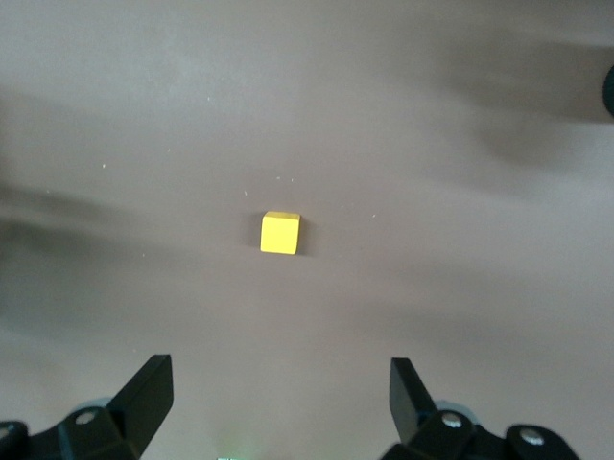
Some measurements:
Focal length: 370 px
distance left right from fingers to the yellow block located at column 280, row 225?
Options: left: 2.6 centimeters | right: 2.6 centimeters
left: 2.6 centimeters
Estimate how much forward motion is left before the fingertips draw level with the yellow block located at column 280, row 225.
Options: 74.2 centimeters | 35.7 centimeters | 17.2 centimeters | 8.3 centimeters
35.7 centimeters
